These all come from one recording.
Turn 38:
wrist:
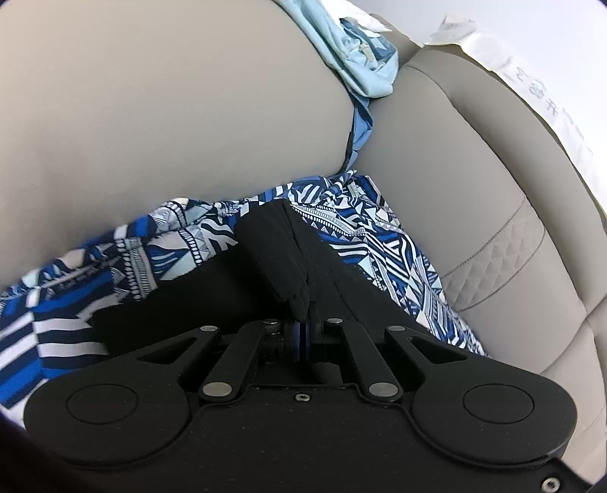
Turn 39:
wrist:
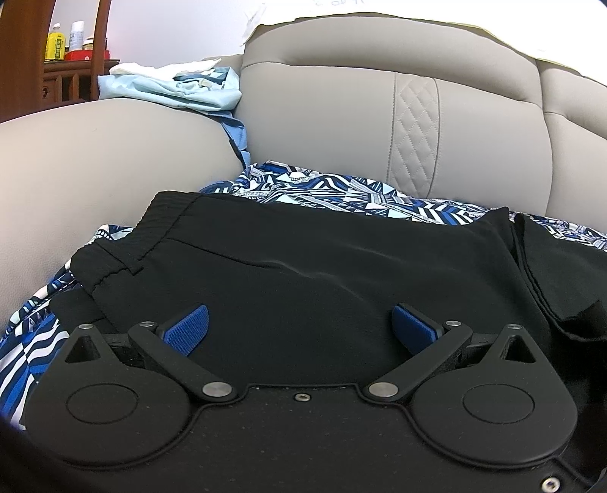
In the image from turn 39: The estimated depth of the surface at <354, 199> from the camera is 354 mm.
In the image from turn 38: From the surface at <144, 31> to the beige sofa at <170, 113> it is 69 mm.
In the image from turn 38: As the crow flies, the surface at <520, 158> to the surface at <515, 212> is 99 mm.
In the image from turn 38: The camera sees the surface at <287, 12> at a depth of 295 mm.
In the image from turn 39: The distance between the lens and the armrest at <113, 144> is 269 mm.
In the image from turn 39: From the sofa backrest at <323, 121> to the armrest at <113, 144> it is 340 mm.
